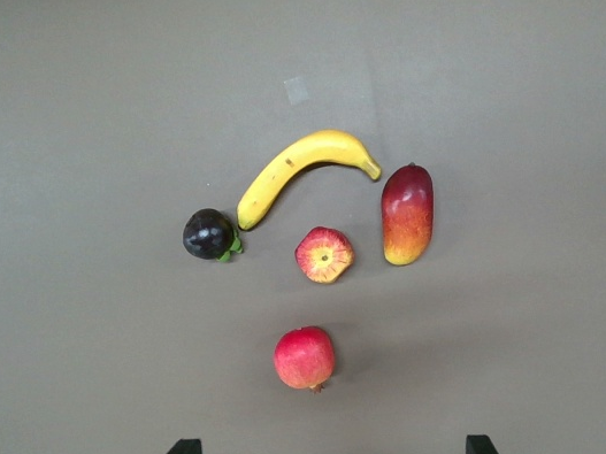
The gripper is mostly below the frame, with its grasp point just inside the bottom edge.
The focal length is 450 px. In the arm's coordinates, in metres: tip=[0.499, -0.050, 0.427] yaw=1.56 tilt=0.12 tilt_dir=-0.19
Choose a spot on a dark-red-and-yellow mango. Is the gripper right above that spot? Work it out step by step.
Dark-red-and-yellow mango: pixel (406, 201)
Going straight down, the gripper lands at: (365, 258)
Gap right in the picture ≈ 0.051 m
Gap up in the picture ≈ 0.076 m
Picture right, in the arm's axes = (cos(yaw), sin(yaw)) = (cos(1.56), sin(1.56)) = (0.011, 1.000)
Picture up, in the arm's axes = (-sin(yaw), cos(yaw)) = (-1.000, 0.011)
Move = gap right × picture right + gap up × picture up = 0.051 × (0.011, 1.000) + 0.076 × (-1.000, 0.011) = (-0.075, 0.052) m
Target = tip + move = (0.499, -0.050) + (-0.075, 0.052) = (0.424, 0.002) m
Distance to move = √((-0.075)² + 0.052²) = 0.091 m
Lined up (within 0.02 m)? 0.091 ≥ 0.02, so no
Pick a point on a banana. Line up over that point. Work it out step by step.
Banana: pixel (324, 146)
Going straight down, the gripper lands at: (365, 258)
Gap right in the picture ≈ -0.045 m
Gap up in the picture ≈ 0.141 m
Picture right, in the arm's axes = (cos(yaw), sin(yaw)) = (cos(1.56), sin(1.56)) = (0.011, 1.000)
Picture up, in the arm's axes = (-sin(yaw), cos(yaw)) = (-1.000, 0.011)
Move = gap right × picture right + gap up × picture up = -0.045 × (0.011, 1.000) + 0.141 × (-1.000, 0.011) = (-0.141, -0.043) m
Target = tip + move = (0.499, -0.050) + (-0.141, -0.043) = (0.358, -0.093) m
Distance to move = √((-0.141)² + (-0.043)²) = 0.147 m
Already lined up (within 0.02 m)? 0.147 ≥ 0.02, so no
